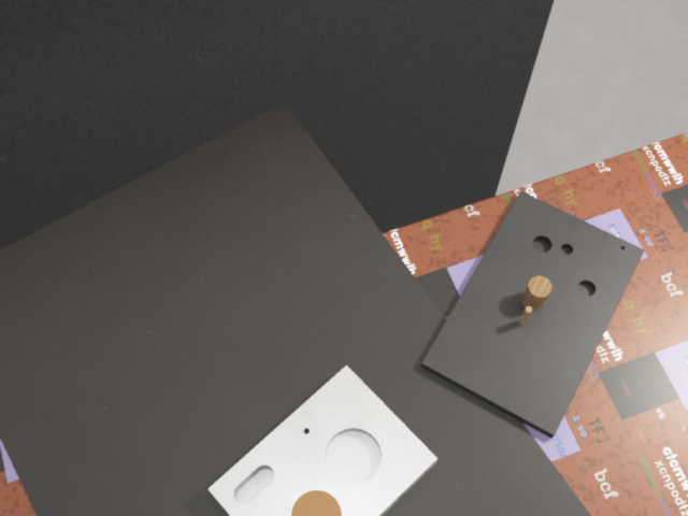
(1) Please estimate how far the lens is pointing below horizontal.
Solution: 65 deg.
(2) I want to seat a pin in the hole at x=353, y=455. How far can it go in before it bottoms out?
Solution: 1 centimetre.
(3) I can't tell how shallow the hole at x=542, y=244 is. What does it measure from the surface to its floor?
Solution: 1 centimetre.
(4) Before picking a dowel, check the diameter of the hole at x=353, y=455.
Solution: 5 centimetres.
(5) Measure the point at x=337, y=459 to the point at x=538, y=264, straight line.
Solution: 28 centimetres.
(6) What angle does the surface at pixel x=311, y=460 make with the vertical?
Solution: 90 deg.
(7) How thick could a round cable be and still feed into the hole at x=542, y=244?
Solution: 2 centimetres.
